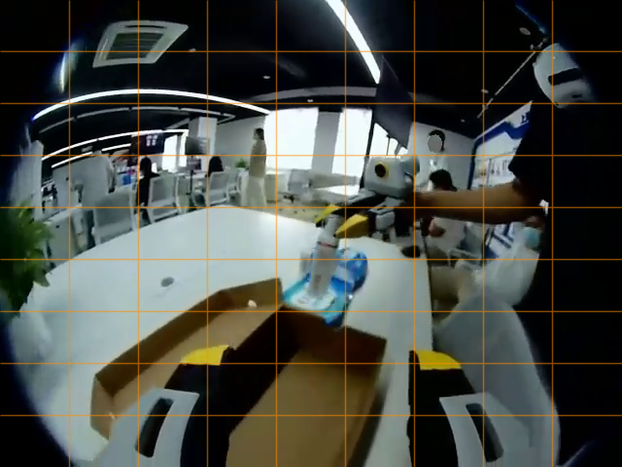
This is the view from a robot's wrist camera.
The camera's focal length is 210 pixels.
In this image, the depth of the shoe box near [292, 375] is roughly 26.9 centimetres.
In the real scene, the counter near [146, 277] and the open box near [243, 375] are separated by 43.4 centimetres, point to point.
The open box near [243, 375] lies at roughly 21.2 centimetres from the camera.
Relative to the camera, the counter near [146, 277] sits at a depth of 40.5 centimetres.
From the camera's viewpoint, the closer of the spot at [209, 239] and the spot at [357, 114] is the spot at [209, 239].
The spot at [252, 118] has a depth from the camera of 442.8 centimetres.
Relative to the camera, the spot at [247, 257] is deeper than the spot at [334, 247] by 31.3 centimetres.
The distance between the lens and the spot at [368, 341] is 24.8 centimetres.
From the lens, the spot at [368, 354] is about 25.7 centimetres away.
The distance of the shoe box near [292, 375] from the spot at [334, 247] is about 19.9 centimetres.
